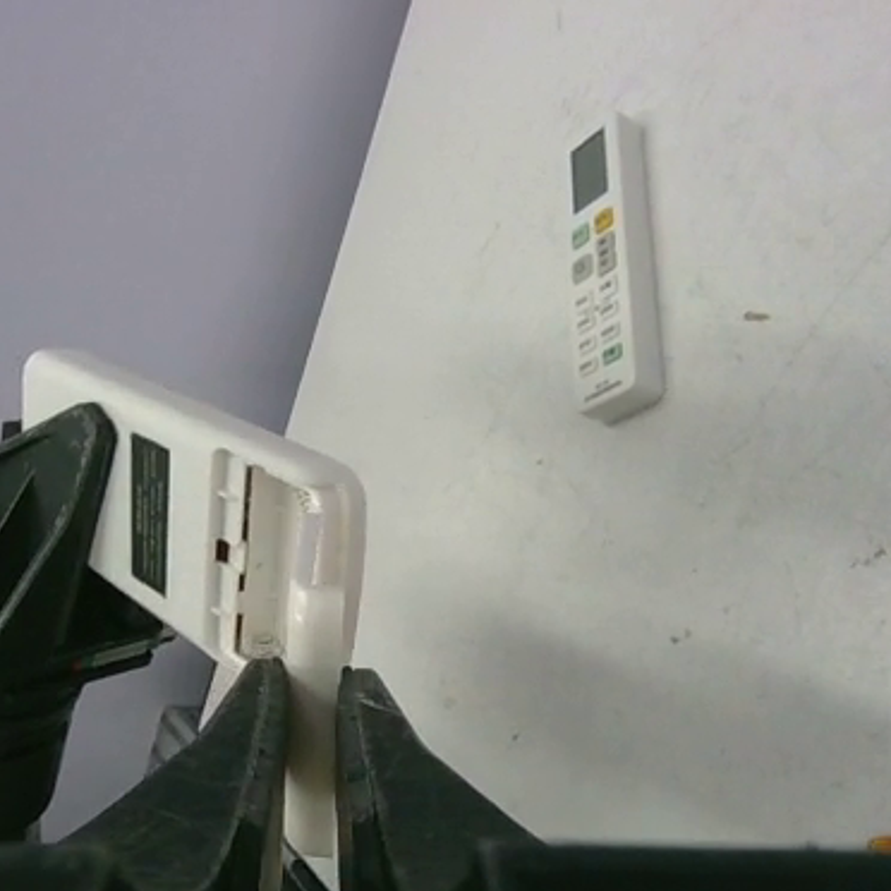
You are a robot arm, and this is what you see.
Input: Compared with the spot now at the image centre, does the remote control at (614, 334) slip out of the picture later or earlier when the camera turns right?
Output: later
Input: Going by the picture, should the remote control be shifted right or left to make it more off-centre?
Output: right
